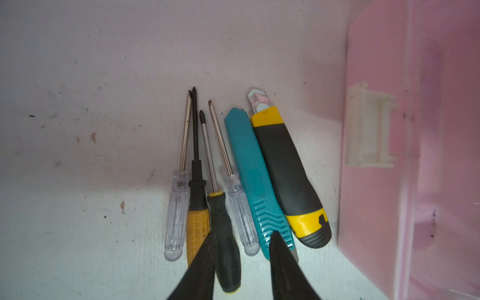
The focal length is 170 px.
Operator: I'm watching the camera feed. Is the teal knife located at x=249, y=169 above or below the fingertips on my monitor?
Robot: above
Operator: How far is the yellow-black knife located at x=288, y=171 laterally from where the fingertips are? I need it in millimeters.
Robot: 48 millimeters right
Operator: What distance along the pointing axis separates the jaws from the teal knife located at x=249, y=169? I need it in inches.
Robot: ~2.9 inches
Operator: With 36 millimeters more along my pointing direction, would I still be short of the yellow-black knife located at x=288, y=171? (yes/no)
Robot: yes
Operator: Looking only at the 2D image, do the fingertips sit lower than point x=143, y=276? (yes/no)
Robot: no
